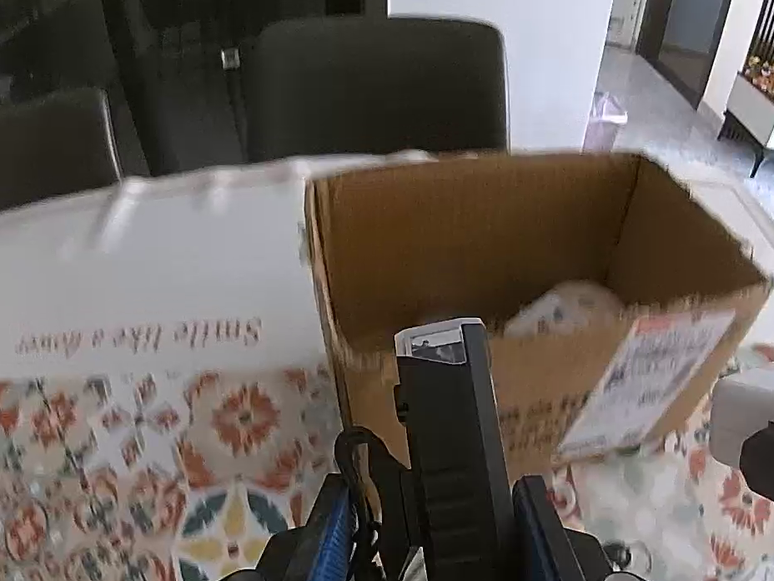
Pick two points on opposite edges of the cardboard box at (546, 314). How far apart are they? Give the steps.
Actual size: about 19.3 cm
Endpoints: (524, 156), (567, 458)
Size in the image = sqrt((567 - 524)^2 + (458 - 156)^2) = 305 px
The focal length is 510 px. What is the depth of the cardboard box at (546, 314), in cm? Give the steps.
Distance from the camera = focal length * actual size / size in the image = 510 * 19.3 / 305 = 32.3 cm
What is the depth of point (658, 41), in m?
2.828
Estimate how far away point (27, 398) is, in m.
0.354
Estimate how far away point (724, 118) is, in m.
2.127
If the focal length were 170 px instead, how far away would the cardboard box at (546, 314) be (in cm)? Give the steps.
Distance from the camera = focal length * actual size / size in the image = 170 * 19.3 / 305 = 10.8 cm
